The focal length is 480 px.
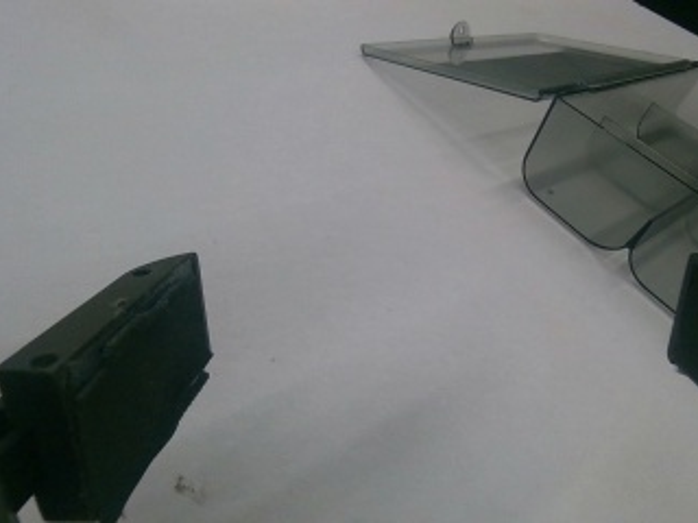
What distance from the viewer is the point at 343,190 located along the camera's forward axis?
0.191m

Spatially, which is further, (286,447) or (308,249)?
(308,249)

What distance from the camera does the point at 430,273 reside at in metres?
0.169

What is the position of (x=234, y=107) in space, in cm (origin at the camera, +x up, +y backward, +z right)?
(6.9, -21.6, -5.1)

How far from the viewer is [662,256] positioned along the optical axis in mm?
175

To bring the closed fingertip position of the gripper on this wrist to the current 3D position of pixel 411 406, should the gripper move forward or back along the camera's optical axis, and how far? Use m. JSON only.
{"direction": "forward", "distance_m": 0.021}

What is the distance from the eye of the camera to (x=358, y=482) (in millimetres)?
115

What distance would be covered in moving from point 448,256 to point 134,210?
0.110 m

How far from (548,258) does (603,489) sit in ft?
0.300

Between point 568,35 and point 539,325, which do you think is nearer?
point 539,325

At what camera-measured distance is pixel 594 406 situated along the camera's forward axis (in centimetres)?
14.3

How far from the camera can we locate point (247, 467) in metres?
0.113

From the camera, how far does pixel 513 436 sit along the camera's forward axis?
0.430ft

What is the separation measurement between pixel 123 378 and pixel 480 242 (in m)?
0.147

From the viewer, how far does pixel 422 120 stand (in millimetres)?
244

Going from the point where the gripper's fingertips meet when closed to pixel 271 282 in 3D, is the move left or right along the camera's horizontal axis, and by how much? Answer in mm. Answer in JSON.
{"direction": "left", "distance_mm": 43}

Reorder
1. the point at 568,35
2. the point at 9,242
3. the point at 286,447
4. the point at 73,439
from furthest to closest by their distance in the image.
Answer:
the point at 568,35, the point at 9,242, the point at 286,447, the point at 73,439

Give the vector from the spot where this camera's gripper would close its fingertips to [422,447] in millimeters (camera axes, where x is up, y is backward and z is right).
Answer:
(-47, -14, 0)

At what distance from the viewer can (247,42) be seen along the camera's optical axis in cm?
26.3

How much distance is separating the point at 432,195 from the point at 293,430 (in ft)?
0.390

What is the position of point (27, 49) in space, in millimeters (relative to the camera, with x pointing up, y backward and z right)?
(91, -214, -137)

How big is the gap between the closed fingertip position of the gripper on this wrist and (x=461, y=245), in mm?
78

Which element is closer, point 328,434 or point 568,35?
point 328,434

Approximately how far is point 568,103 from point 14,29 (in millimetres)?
243

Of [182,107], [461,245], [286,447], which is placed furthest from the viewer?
[182,107]

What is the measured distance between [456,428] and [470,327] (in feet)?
0.121

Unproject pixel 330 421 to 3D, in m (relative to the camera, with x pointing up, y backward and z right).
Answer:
(-0.042, -0.125, -0.005)
